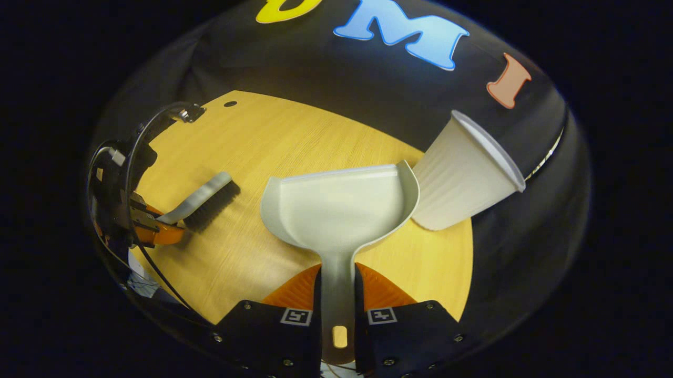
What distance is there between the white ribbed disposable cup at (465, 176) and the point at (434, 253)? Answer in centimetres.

I'd say 17.0 centimetres.

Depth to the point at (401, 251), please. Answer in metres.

Maybe 0.253 metres.

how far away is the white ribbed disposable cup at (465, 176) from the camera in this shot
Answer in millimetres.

Roughly 168 millimetres from the viewpoint.

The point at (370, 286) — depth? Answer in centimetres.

It's roughly 9.8 centimetres from the lens.

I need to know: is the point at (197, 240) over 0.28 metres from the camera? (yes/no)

No.

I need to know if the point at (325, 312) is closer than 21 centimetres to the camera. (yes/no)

Yes.

